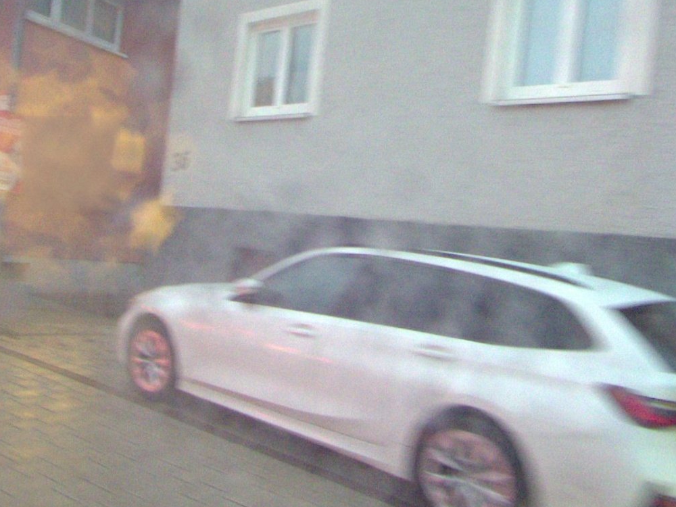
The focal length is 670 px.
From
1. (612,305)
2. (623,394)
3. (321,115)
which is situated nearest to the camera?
(623,394)

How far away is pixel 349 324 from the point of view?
13.7 feet

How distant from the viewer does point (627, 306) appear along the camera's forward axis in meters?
3.48

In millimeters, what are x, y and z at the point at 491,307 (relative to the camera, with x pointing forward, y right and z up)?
(3725, 842, -287)

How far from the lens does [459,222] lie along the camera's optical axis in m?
6.16

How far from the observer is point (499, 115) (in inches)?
237

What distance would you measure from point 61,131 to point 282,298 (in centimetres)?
1054

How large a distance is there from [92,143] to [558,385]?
12706 mm

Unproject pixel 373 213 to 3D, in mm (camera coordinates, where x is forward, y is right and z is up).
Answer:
(6719, 346, 378)

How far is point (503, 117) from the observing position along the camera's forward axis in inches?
236

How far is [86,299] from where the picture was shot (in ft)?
44.9

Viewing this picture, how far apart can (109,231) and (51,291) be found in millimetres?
1812

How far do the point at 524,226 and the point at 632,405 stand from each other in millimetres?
2747

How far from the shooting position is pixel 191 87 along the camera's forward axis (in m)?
8.65

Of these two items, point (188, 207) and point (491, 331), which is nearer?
point (491, 331)

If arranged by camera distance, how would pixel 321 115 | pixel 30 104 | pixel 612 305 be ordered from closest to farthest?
pixel 612 305
pixel 321 115
pixel 30 104

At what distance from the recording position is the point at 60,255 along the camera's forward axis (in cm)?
1338

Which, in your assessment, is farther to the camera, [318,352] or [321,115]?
[321,115]

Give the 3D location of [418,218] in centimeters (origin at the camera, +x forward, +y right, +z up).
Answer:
(640, 75, 32)

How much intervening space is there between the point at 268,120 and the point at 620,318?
5137mm

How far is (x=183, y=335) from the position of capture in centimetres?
505

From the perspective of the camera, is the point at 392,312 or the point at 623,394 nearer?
the point at 623,394

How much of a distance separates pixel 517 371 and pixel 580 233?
2.34 m
